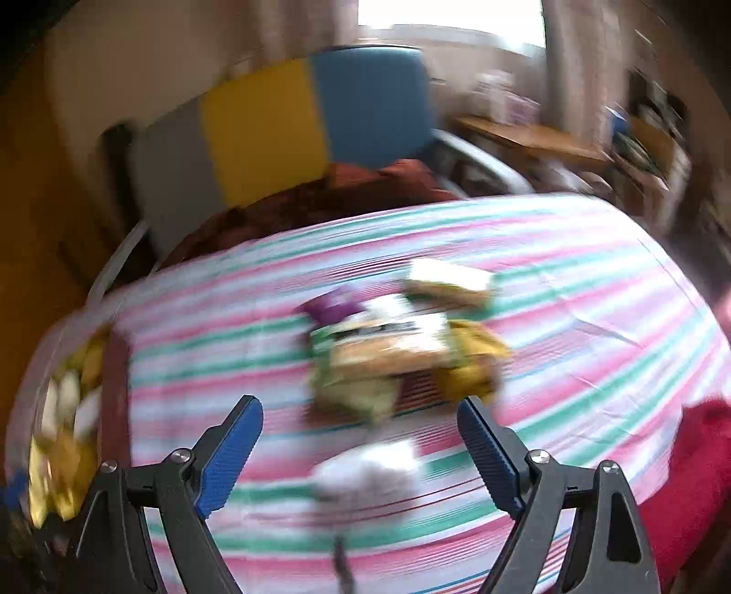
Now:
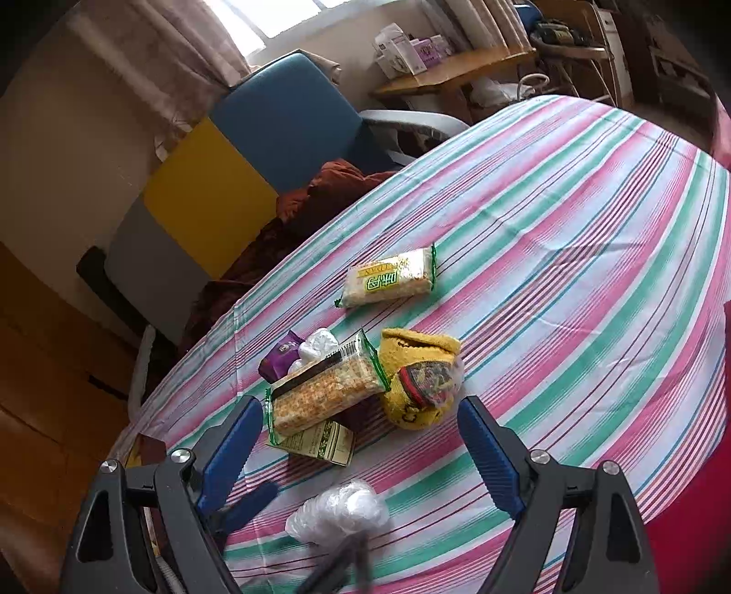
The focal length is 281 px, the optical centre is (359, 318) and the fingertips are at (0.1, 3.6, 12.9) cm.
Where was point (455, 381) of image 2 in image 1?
[501, 380]
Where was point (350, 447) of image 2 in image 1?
[391, 409]
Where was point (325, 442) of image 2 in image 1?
[377, 397]
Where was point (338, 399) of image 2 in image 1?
[410, 360]
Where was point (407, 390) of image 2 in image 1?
[480, 371]
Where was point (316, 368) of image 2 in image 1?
[391, 327]
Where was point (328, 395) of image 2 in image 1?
[402, 354]
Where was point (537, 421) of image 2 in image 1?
[544, 432]
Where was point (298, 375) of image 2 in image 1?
[369, 327]
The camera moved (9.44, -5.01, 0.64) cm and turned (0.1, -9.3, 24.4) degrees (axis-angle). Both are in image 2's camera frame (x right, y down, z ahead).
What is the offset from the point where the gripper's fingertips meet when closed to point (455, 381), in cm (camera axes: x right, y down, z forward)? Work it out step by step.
In image 1: (501, 380)
Lens distortion: too large to triangulate
Depth ≈ 17.4 cm
Right of the camera ≈ 6.3 cm
Down from the camera ≈ 4.1 cm
Offset = (right, down, depth) - fingertips = (6.3, 4.1, 17.4) - (0.1, 3.6, 12.9) = (6.2, 0.5, 4.5) cm
Is that point where the fingertips would close? no
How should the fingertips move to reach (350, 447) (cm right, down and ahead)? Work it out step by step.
In image 1: (391, 409)
Lens distortion: small
With the camera's turn undone = (391, 409) rotated by (-0.1, 9.3, -24.4) degrees = (474, 381)
Disparity in x = 474 - 350 = 124 px
Pixels from centre = 474 - 359 = 115 px
Depth = (focal length · move right - pixels from centre · move ahead) / disparity = (281 · 9.44 - 115 · 0.64) / 124 = (2652.64 - 73.6) / 124 = 2579.04 / 124 = 20.8 cm
Right of the camera ≈ -0.7 cm
Down from the camera ≈ 10.2 cm
Offset = (right, down, depth) - fingertips = (-0.7, 10.2, 20.8) - (0.1, 3.6, 12.9) = (-0.8, 6.6, 7.9) cm
Is that point where the fingertips would close? no
